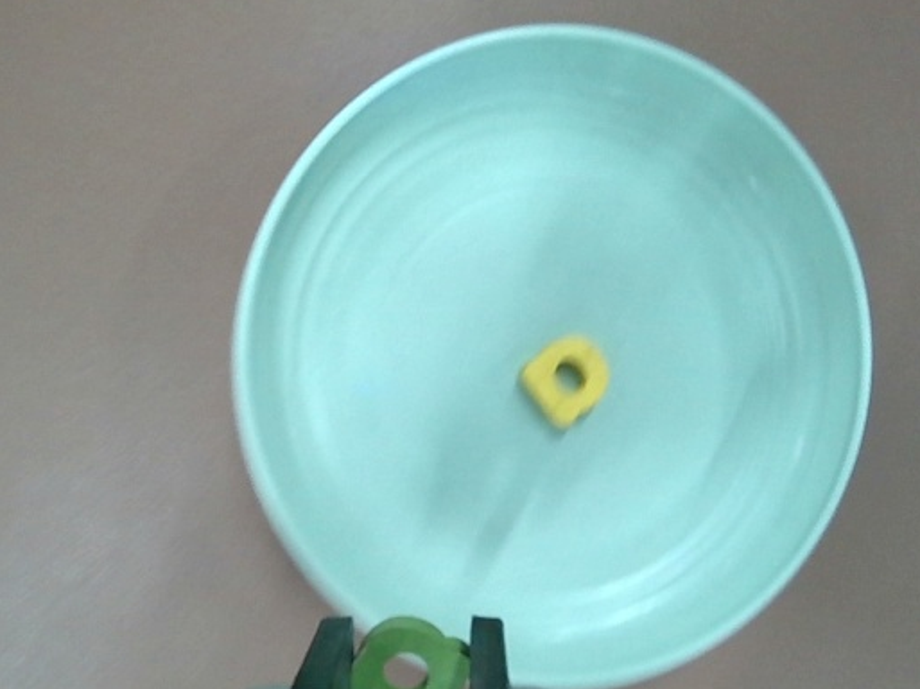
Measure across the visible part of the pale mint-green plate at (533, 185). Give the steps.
Real size ≈ 19.9 cm
Edges: (255, 240), (853, 458)
Size in pixels = sqrt((853 - 255)^2 + (458 - 240)^2) = 636 px
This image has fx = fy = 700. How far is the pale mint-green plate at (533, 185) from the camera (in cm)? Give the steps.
Distance from the camera = focal length * real size / size in pixels = 700 * 19.9 / 636 = 21.9 cm
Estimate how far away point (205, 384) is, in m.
0.22
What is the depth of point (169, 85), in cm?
21.1
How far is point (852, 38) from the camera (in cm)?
24.4
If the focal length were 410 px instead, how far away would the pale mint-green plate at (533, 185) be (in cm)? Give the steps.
Distance from the camera = focal length * real size / size in pixels = 410 * 19.9 / 636 = 12.8 cm
